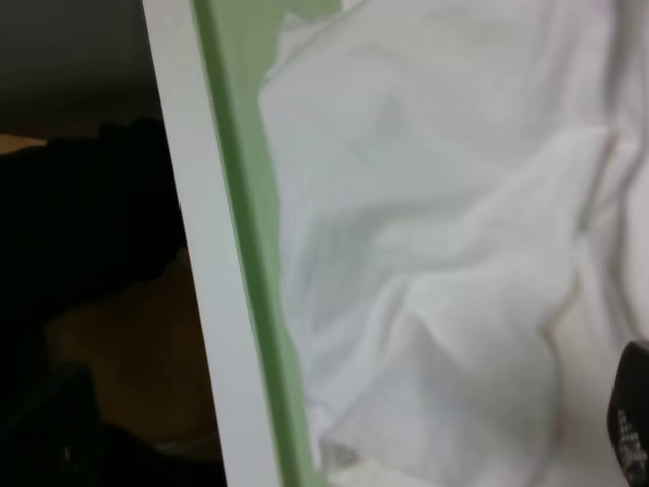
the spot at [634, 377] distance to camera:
11.2 centimetres
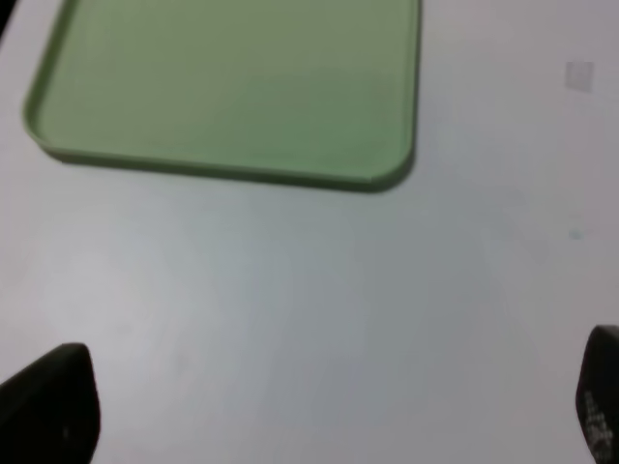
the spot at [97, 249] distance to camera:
38.2 centimetres
